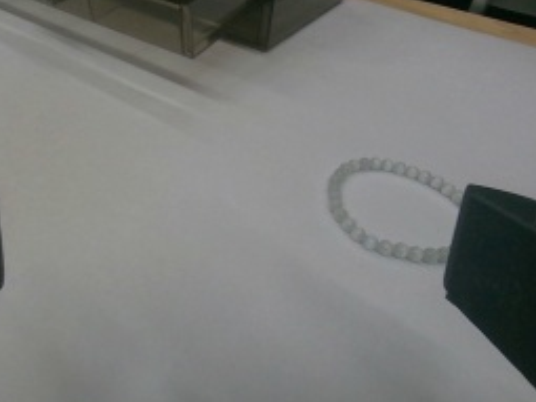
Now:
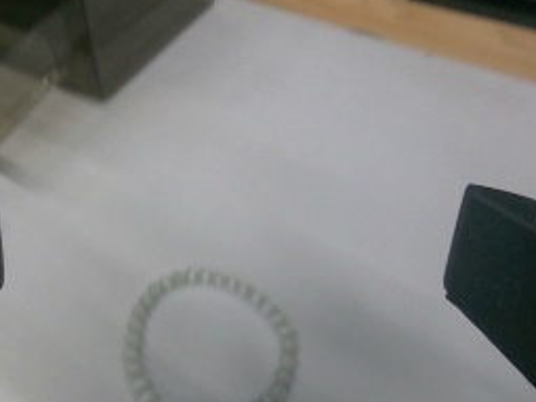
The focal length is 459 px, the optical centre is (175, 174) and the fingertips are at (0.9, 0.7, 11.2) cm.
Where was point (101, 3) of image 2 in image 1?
out of view
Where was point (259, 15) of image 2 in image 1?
[387, 12]
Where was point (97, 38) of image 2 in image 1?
out of view
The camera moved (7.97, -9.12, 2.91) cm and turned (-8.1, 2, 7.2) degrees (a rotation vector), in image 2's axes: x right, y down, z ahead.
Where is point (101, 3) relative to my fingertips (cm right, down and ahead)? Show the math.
Match in image 1: out of view, so can't triangulate
Estimated depth ≈ 23.7 cm
Right of the camera = (x − centre x) × depth / focal length = (101 − 175) × 23.7 / 459 = -3.8 cm
Down from the camera = (y − centre y) × depth / focal length = (3 − 174) × 23.7 / 459 = -8.8 cm
From the fingertips = (right, down, depth) − fingertips = (-3.8, -8.8, 23.7) − (0.9, 0.7, 11.2) = (-4.7, -9.5, 12.5) cm
Between the fingers? no
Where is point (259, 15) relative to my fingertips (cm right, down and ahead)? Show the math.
Match in image 1: (387, 12)
Lens distortion: small
Corrected for the turn = (387, 12) rotated by (8.1, -2, -7.2) degrees = (354, -88)
Parallax in y = -88 − 15 = -103 px
Pixels from centre = -88 − 174 = -262 px
Depth = (focal length × move down − pixels from centre × move ahead) / parallax = (459 × (-9.12) − (-262) × 2.91) / (-103) = (-4186.08 − (-762.42)) / (-103) = -3423.66 / (-103) = 33.2 cm
Right of the camera = (x − centre x) × depth / focal length = (259 − 175) × 33.2 / 459 = 6.1 cm
Down from the camera = (y − centre y) × depth / focal length = (15 − 174) × 33.2 / 459 = -11.5 cm
From the fingertips = (right, down, depth) − fingertips = (6.1, -11.5, 33.2) − (0.9, 0.7, 11.2) = (5.2, -12.2, 22.0) cm
Between the fingers? no
